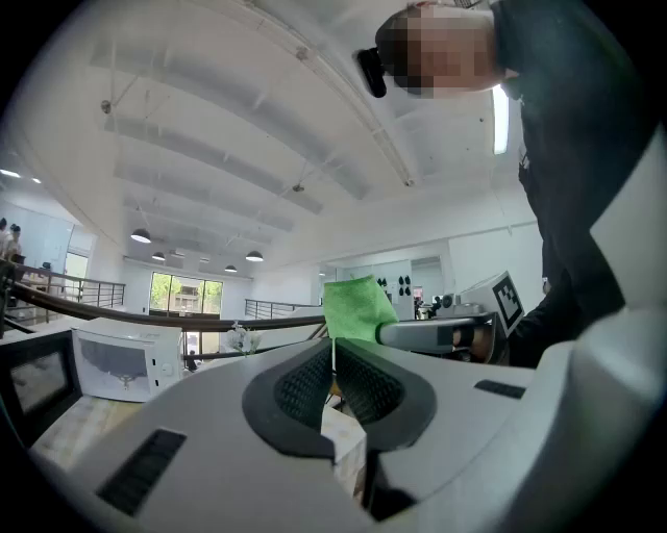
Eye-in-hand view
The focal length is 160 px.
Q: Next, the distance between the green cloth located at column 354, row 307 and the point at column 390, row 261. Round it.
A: Roughly 5.0 m.
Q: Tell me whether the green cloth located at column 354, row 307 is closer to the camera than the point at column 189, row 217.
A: Yes.
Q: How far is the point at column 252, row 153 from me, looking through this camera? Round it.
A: Roughly 2.5 m.
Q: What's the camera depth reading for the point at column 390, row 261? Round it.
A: Roughly 4.8 m.
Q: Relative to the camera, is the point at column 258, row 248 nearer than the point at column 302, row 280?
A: No.
